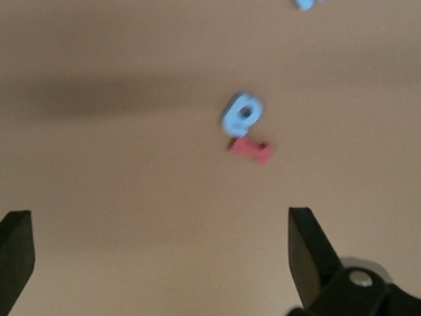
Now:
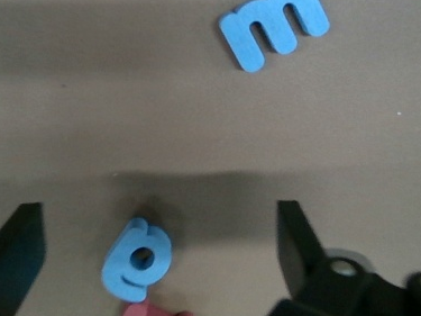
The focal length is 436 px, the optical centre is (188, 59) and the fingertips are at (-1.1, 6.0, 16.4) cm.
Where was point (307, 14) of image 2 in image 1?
out of view
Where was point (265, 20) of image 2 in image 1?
out of view
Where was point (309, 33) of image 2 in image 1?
out of view
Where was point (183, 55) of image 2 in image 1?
[268, 2]
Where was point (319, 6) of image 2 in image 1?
out of view
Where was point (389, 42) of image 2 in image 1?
out of view
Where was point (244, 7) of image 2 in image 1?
out of view
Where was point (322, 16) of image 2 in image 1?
out of view
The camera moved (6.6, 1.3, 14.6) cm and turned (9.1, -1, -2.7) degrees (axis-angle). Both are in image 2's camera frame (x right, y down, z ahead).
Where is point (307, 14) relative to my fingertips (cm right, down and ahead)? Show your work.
Same point in image 1: out of view, so can't triangulate
Estimated depth ≈ 16.0 cm
Right of the camera = (x - centre x) · depth / focal length = (307 - 188) · 16.0 / 436 = 4.4 cm
Down from the camera = (y - centre y) · depth / focal length = (14 - 59) · 16.0 / 436 = -1.7 cm
From the fingertips = (right, down, depth) - fingertips = (4.4, -1.7, 16.0) - (-1.1, 6.0, 16.4) = (5.5, -7.7, -0.4) cm
Would the fingertips close on that exact spot? no
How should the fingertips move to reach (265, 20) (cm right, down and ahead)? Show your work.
Same point in image 1: out of view, so can't triangulate
Estimated depth ≈ 16.0 cm
Right of the camera = (x - centre x) · depth / focal length = (265 - 188) · 16.0 / 436 = 2.8 cm
Down from the camera = (y - centre y) · depth / focal length = (20 - 59) · 16.0 / 436 = -1.4 cm
From the fingertips = (right, down, depth) - fingertips = (2.8, -1.4, 16.0) - (-1.1, 6.0, 16.4) = (3.9, -7.4, -0.4) cm
Would the fingertips close on that exact spot? no
